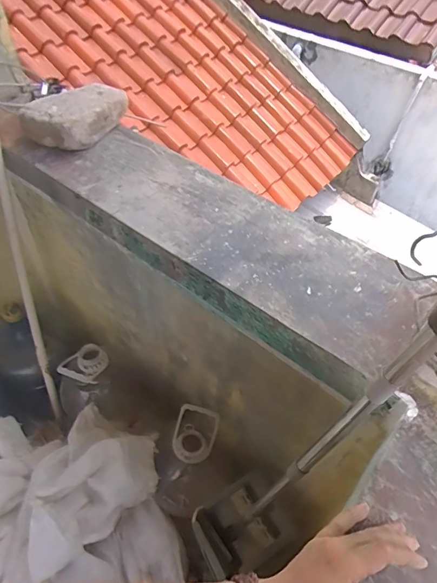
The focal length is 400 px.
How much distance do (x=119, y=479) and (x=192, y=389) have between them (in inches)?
10.92

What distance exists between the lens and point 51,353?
1.211 meters

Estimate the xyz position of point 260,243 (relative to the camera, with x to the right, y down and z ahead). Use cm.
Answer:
(7.1, -8.1, 67.1)

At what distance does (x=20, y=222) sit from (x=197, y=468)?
819 mm

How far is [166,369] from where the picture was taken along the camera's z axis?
110.6cm

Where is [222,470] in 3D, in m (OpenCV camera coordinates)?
(0.009, 0.474, 1.064)

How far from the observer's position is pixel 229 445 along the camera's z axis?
1.034 m

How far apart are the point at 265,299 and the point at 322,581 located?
346 millimetres

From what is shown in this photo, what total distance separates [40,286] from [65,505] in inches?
26.28

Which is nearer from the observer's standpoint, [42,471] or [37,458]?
[42,471]

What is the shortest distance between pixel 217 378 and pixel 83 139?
0.581 metres

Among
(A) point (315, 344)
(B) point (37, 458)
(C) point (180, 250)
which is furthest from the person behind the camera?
(B) point (37, 458)

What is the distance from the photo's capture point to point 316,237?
67.9 cm

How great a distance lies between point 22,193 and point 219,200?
60.3 centimetres

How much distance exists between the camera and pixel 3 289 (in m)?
1.223

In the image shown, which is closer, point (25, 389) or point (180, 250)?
point (180, 250)

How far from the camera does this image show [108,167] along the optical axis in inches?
31.57

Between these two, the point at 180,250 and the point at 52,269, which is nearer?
the point at 180,250

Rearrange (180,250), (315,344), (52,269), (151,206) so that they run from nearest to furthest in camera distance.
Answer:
(315,344) → (180,250) → (151,206) → (52,269)

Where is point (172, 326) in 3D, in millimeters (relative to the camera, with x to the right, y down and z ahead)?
(-103, 80, 907)

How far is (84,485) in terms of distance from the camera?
0.911 meters

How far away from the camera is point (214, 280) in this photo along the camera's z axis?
61.4 centimetres

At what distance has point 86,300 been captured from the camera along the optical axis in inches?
47.22
